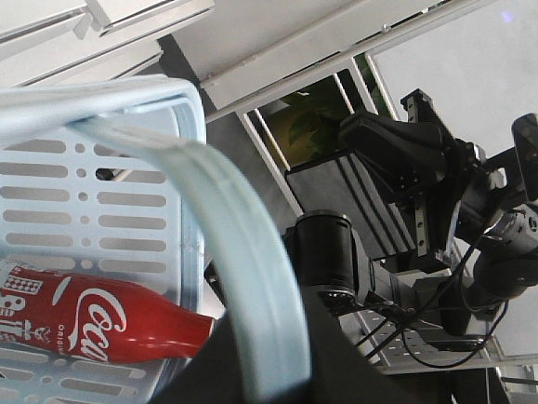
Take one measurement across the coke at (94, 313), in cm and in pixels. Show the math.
True size ≈ 5.3 cm
Opposite edges: (87, 358), (101, 278)
Size in the image = √((101 − 87)² + (358 − 278)²) = 81 px
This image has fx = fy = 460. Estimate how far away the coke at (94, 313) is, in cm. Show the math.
Distance from the camera = focal length × true size / size in the image = 460 × 5.3 / 81 = 30.1 cm
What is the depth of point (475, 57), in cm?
107.0
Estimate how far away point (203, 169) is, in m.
0.092
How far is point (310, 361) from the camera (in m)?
0.080
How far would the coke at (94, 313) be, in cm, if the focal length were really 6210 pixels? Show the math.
Distance from the camera = focal length × true size / size in the image = 6210 × 5.3 / 81 = 406.3 cm
